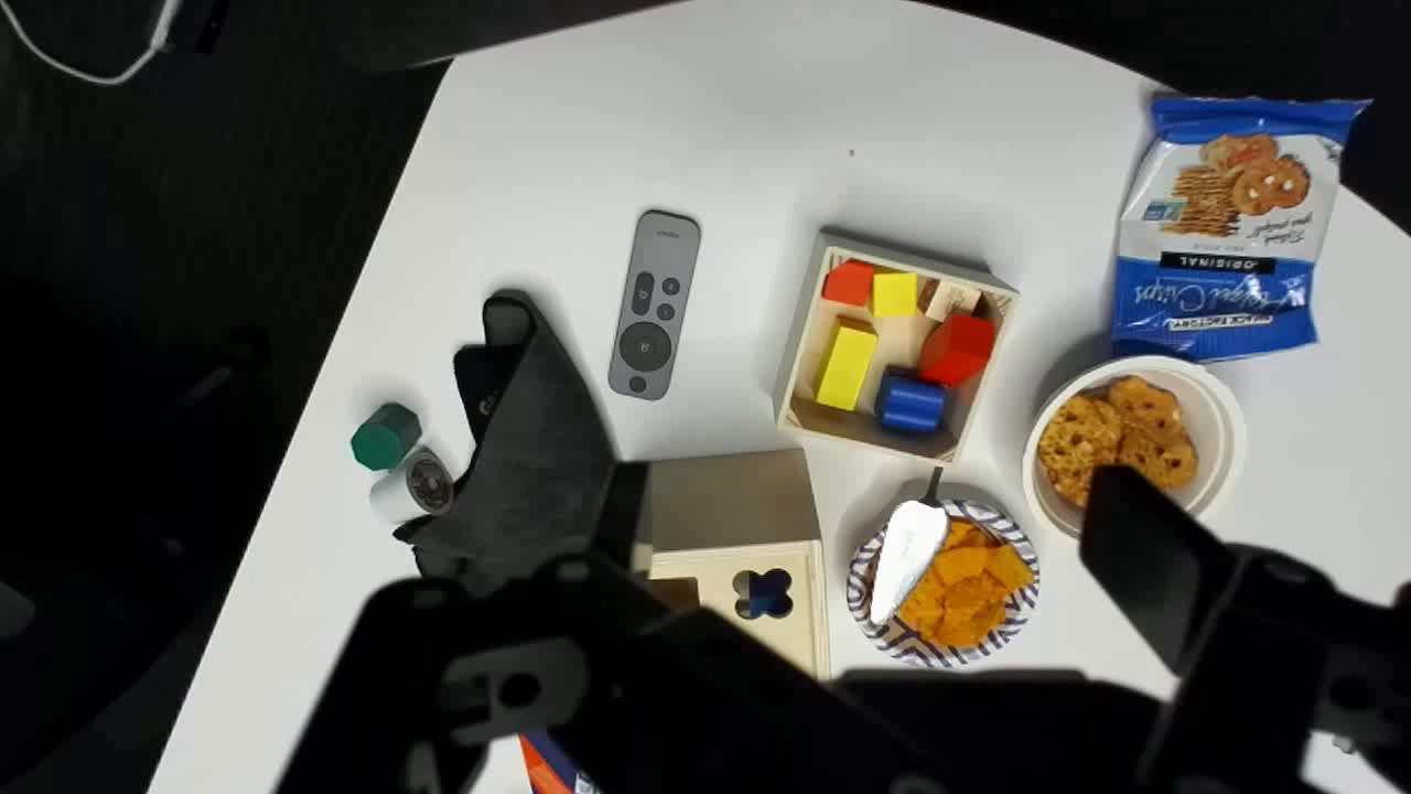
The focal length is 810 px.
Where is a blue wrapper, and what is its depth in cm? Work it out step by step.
Pixel: (1224, 249)
Edges: (1200, 361), (1255, 99)
Apparent size = sqrt((1255 - 1200)^2 + (361 - 99)^2) = 268 px
Physical size: about 17.7 cm
Distance from the camera = focal length * physical size / apparent size = 810 * 17.7 / 268 = 53.5 cm
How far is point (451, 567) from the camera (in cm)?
66.9
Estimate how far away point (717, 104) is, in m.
0.55
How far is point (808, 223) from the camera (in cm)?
58.1
